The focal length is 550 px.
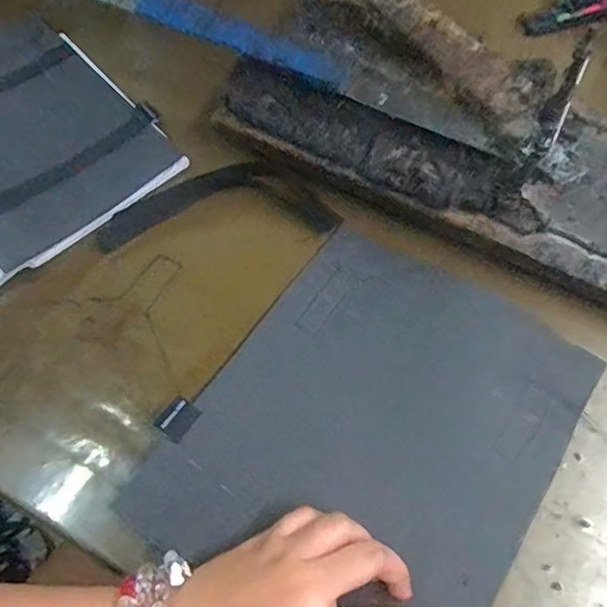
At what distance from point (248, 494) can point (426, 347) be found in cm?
15.5

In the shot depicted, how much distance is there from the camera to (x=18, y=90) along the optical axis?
50.1 cm

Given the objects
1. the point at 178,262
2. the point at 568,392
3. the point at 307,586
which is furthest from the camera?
the point at 178,262

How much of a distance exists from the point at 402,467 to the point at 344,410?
0.052 metres

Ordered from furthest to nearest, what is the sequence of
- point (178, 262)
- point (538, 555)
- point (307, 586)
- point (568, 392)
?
point (178, 262) > point (568, 392) > point (538, 555) > point (307, 586)

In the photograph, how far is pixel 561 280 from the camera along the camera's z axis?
37.4 centimetres

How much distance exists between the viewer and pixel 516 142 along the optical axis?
0.367m

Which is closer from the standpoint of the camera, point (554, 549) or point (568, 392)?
point (554, 549)

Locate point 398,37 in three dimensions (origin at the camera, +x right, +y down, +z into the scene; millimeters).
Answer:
(71, -199, 418)

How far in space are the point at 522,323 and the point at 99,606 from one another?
0.305 m

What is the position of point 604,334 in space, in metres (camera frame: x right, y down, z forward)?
(0.200, 0.021, 0.370)

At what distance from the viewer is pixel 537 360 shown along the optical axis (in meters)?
0.364

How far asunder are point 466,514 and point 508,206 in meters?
0.205

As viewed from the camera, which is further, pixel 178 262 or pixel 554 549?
pixel 178 262

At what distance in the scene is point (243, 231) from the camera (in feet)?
1.427

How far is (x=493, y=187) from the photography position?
381 mm

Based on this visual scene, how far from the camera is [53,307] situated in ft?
1.341

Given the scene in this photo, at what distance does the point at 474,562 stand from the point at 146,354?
0.831ft

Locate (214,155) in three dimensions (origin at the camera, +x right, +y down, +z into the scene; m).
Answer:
(-0.071, -0.119, 0.448)

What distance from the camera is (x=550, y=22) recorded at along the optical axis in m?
0.521

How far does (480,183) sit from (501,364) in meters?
0.125

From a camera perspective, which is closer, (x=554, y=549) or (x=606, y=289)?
(x=554, y=549)

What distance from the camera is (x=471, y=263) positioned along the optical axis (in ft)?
1.283
